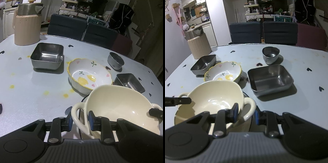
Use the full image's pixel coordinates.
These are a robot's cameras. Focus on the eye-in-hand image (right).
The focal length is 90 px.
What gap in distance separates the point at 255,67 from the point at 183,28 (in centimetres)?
112.1

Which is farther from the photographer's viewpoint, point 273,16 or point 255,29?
point 273,16

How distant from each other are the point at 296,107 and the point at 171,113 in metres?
0.53

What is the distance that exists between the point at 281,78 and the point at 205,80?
32.1 centimetres

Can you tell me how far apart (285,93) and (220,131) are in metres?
0.31

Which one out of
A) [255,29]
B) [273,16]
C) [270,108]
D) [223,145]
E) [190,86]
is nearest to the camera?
[223,145]

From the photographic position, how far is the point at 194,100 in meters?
0.22

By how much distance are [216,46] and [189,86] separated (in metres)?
0.44

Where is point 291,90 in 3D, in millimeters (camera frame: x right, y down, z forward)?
(173, 33, 328)

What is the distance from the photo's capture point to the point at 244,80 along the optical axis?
0.40m

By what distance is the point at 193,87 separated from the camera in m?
0.41

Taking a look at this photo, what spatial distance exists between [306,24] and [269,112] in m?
2.08

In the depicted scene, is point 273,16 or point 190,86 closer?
point 190,86

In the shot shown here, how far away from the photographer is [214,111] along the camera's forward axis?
0.700ft

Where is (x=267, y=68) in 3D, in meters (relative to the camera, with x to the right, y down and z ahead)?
(0.084, -0.054, 0.370)

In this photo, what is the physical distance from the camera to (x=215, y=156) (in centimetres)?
3.8

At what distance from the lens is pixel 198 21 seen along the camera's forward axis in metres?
2.25

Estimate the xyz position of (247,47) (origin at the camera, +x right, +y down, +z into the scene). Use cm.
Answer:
(0.5, -24.0, 62.7)

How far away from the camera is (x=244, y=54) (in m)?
0.56

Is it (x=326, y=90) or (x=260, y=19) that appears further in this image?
(x=260, y=19)

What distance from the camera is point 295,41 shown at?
3.021ft

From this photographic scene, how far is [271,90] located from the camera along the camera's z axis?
0.30 meters

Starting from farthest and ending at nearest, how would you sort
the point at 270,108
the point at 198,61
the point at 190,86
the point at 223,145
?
the point at 198,61 → the point at 190,86 → the point at 270,108 → the point at 223,145
